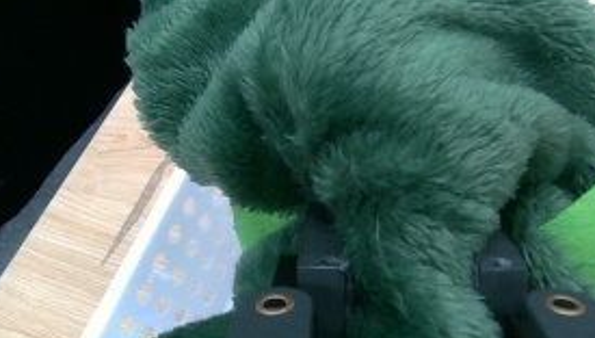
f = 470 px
Q: The spot at (267, 87) closer than the spot at (137, 302)?
Options: Yes | No
A: Yes
Q: Depth to the green plush toy at (405, 131), please.
Options: 5 inches | 3 inches
A: 3 inches
Q: What's the spatial distance between the spot at (53, 178) and the spot at (297, 35)?
Options: 74 inches | 118 inches | 189 inches | 46 inches
A: 46 inches
Q: Has the spot at (258, 219) got more than 6 inches of space between it and the camera?
Options: No | Yes
A: No
Q: Can you tell how far the spot at (53, 178) is from the camera?
Options: 30 inches | 44 inches
A: 44 inches
